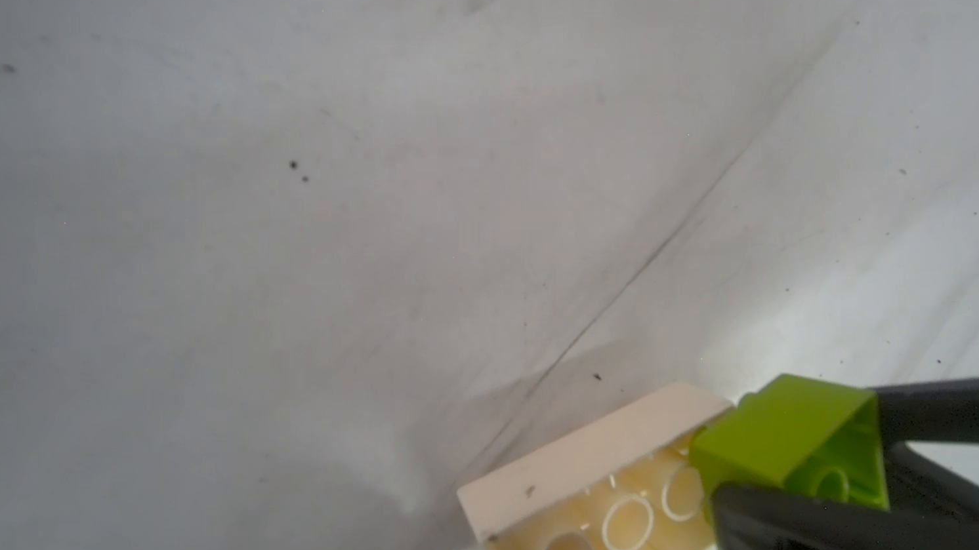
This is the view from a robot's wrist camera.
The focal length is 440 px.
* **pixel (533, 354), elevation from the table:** 0.0 cm
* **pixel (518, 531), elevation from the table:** 2.2 cm
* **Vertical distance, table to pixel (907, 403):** 4.6 cm
